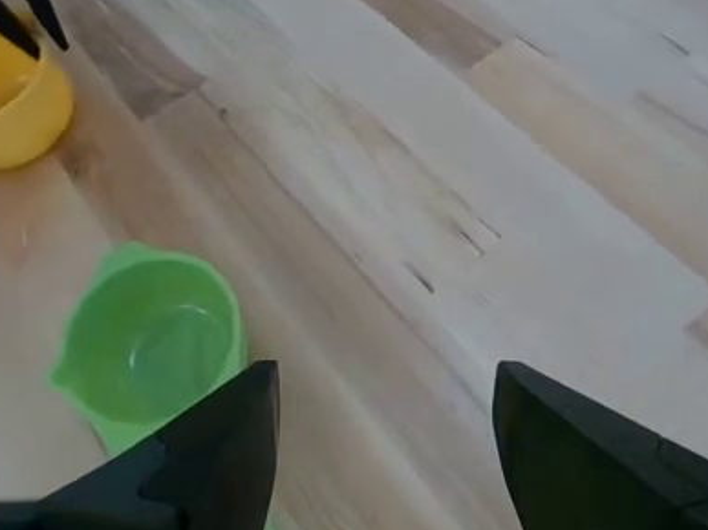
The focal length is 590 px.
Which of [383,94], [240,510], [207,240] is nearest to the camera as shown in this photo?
[240,510]

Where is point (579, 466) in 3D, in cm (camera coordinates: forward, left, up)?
(7.5, -2.8, -2.6)

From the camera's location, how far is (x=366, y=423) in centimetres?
21.9

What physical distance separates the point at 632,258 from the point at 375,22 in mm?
175

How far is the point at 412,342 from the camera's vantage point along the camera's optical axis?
0.232 m

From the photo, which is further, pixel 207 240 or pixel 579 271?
pixel 207 240

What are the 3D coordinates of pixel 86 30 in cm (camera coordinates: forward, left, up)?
(33.5, 15.2, 13.3)

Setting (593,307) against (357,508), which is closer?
(357,508)

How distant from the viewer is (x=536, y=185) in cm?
25.9

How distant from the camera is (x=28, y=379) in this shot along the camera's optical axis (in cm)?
24.0

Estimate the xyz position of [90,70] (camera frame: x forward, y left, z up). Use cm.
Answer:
(32.0, 14.3, 10.5)

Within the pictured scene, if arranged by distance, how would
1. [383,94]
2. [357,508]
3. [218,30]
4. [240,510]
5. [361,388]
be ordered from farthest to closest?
[218,30] > [383,94] > [361,388] > [357,508] > [240,510]

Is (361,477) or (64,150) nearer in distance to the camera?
(361,477)

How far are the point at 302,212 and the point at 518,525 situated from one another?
0.151 meters

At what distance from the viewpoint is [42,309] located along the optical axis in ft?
0.835

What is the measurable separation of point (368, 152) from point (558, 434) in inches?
8.29

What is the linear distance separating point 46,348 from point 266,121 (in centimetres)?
14.4

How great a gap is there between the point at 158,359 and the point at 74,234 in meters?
0.082

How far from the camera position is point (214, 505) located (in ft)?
0.217

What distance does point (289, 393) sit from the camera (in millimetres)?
227

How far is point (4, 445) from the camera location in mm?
228

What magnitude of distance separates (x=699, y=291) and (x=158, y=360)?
0.696ft

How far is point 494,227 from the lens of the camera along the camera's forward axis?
252 mm
